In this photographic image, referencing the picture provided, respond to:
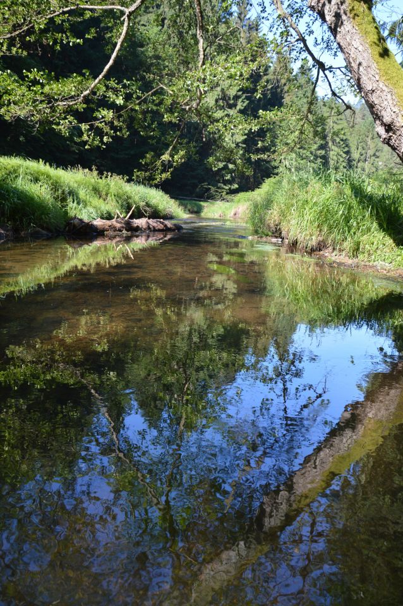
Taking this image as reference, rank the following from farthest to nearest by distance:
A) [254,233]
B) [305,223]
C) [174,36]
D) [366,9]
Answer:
[254,233] > [174,36] > [305,223] > [366,9]

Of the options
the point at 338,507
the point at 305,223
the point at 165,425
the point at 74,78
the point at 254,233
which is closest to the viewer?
the point at 338,507

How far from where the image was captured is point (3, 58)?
71.6ft

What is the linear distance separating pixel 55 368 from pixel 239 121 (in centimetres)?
733

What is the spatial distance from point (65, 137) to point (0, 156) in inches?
609

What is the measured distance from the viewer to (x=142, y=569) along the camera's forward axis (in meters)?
1.13

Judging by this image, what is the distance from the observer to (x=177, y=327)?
350 cm

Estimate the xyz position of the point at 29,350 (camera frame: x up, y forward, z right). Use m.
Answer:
(-0.32, 2.79, -1.16)

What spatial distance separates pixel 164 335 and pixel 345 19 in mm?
4809

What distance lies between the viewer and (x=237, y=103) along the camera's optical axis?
1783 inches

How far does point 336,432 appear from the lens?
1946 mm

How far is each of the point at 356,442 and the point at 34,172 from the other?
35.5 feet

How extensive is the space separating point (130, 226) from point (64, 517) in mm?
12177

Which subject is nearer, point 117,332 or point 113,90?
point 117,332

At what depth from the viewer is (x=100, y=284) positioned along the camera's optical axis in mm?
5047

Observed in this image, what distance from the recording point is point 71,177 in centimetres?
1214

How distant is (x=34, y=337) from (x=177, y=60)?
11.2 metres

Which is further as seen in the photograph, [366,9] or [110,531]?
[366,9]

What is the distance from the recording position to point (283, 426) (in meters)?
1.98

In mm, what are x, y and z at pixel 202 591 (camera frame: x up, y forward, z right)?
(-751, 1082, 2)

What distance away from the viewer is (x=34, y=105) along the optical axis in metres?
6.90

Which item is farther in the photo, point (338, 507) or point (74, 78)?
point (74, 78)

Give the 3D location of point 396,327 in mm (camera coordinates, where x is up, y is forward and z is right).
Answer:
(-230, 3830, 1803)
